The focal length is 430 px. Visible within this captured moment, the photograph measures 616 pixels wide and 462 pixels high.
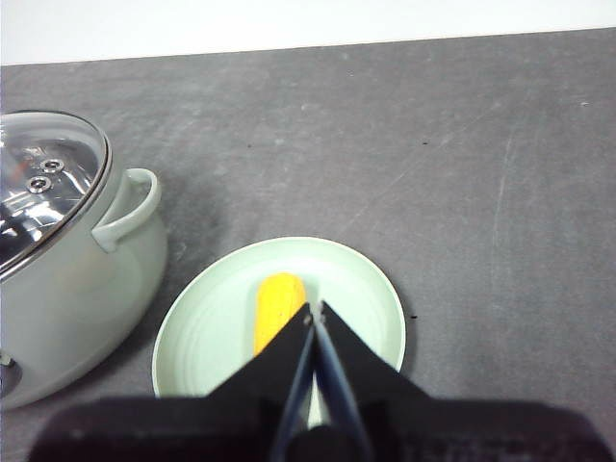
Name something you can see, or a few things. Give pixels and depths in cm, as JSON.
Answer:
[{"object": "plate", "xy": [366, 290], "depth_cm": 37.6}, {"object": "corn", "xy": [277, 308], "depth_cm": 34.1}]

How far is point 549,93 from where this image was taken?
0.555 meters

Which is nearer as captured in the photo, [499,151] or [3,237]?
[3,237]

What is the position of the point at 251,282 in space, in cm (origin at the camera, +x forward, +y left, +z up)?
(40.4, 6.0, -4.9)

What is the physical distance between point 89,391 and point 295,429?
0.338 m

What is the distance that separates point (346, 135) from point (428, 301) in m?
0.269

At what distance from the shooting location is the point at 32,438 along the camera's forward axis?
339mm

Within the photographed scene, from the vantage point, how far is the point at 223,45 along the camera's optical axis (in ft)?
2.577

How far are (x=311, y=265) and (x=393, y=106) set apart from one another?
0.293 m

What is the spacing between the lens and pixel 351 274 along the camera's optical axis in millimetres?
387

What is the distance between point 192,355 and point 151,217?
0.402 feet

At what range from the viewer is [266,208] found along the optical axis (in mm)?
486

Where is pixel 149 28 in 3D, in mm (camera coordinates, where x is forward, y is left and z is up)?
(787, 300, 364)

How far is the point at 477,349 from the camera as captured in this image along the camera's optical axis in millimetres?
337

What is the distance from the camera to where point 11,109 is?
75.5 cm

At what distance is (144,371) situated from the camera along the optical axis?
367mm

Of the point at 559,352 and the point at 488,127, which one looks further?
the point at 488,127

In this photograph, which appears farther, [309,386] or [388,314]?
[388,314]
